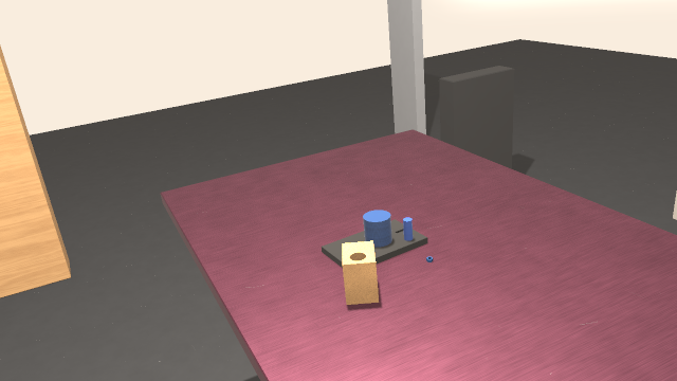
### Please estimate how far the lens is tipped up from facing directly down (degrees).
67

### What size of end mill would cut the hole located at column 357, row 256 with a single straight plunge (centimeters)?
2.4

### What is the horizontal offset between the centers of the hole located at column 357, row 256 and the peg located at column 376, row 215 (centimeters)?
15.4

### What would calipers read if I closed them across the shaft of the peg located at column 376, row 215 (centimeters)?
4.7

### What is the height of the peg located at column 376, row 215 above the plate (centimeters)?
4.7

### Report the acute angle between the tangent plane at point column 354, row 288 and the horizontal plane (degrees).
90

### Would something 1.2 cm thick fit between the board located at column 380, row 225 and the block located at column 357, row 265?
Yep.

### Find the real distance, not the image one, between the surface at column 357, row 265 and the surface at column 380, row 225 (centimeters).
15.2

